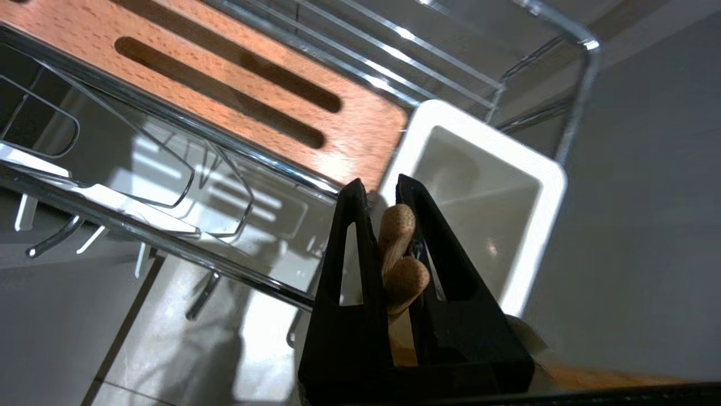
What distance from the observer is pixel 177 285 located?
0.716 m

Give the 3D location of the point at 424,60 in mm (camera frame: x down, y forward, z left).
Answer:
(-186, 458, -82)

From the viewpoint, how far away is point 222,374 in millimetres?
721

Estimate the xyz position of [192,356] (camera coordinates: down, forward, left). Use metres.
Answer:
(0.291, 0.718, 0.330)

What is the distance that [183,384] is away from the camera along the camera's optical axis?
2.329 ft

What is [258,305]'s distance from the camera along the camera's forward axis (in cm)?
73.6

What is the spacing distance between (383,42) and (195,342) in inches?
25.49

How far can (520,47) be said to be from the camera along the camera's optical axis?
379 millimetres

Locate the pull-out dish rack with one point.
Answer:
(587, 76)

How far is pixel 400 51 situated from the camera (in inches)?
18.11

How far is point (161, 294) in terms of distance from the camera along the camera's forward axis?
0.711 m

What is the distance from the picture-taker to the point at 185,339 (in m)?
0.718
